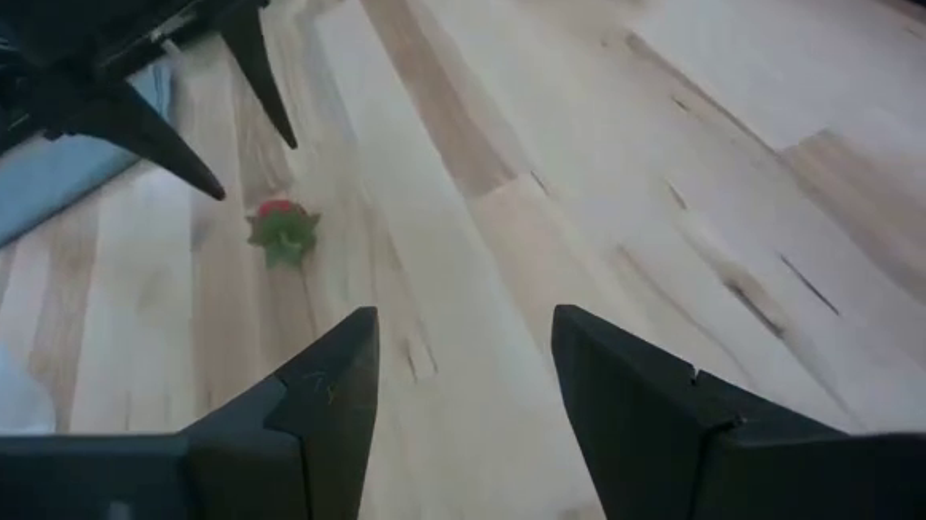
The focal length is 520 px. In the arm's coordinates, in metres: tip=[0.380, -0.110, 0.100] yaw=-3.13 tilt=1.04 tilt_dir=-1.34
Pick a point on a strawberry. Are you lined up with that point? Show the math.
Strawberry: at (284, 228)
Going straight down, the gripper lands at: (549, 456)
Gap right in the picture ~ -0.122 m
Gap up in the picture ~ 0.123 m
Picture right, in the arm's axes = (cos(yaw), sin(yaw)) = (cos(-3.13), sin(-3.13)) = (-1.000, -0.012)
Picture up, in the arm's axes = (-sin(yaw), cos(yaw)) = (0.012, -1.000)
Move = gap right * picture right + gap up * picture up = -0.122 * (-1.000, -0.012) + 0.123 * (0.012, -1.000) = (0.123, -0.122) m
Goal = tip + move = (0.380, -0.110) + (0.123, -0.122) = (0.503, -0.232) m
Distance to move = sqrt(0.123**2 + (-0.122)**2) = 0.173 m
Lined up (within 0.02 m)? 0.173 >= 0.02, so no
